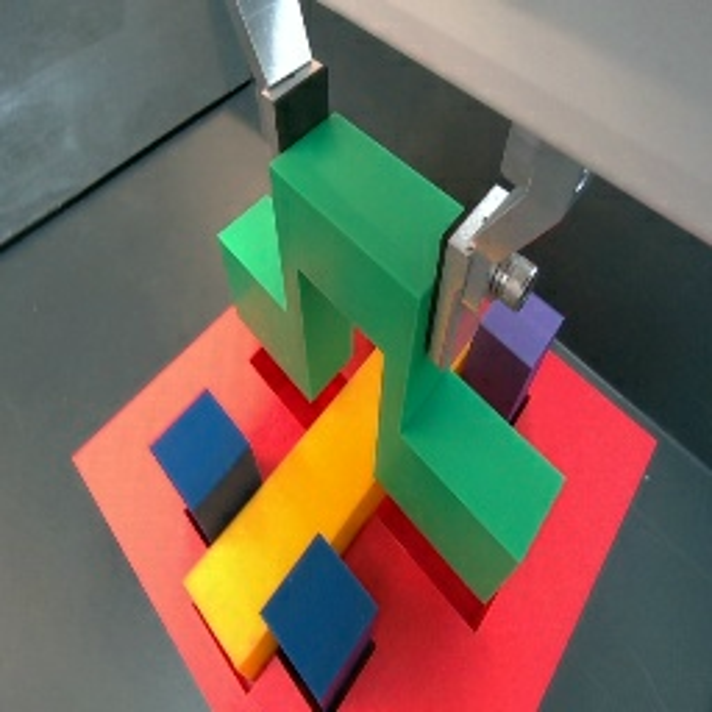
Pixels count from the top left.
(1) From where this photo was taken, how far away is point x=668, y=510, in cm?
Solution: Roughly 27.8 centimeters
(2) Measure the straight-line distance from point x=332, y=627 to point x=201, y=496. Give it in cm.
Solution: Roughly 6.3 centimeters
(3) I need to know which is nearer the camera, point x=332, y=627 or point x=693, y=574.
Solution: Point x=332, y=627
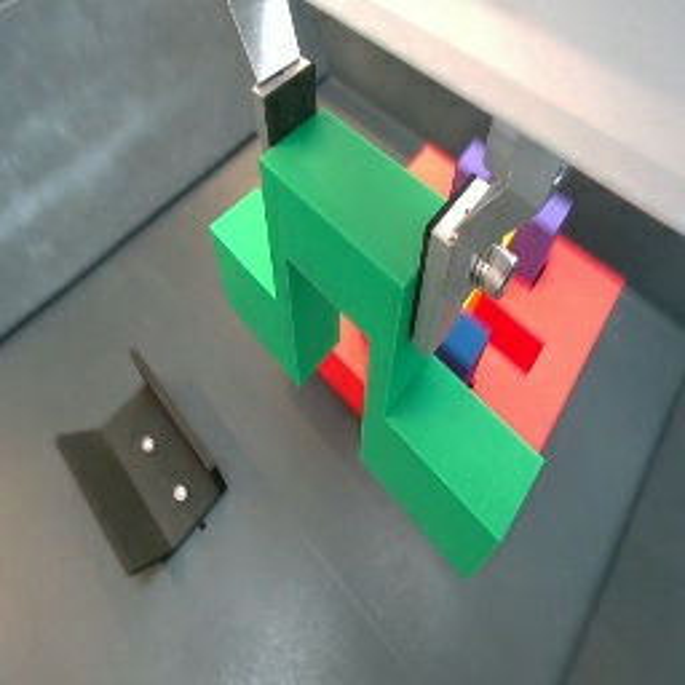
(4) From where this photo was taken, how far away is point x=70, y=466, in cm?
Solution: Roughly 34.6 centimeters
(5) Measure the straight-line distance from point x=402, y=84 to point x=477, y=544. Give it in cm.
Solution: Roughly 50.6 centimeters
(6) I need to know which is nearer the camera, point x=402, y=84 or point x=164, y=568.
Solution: Point x=164, y=568
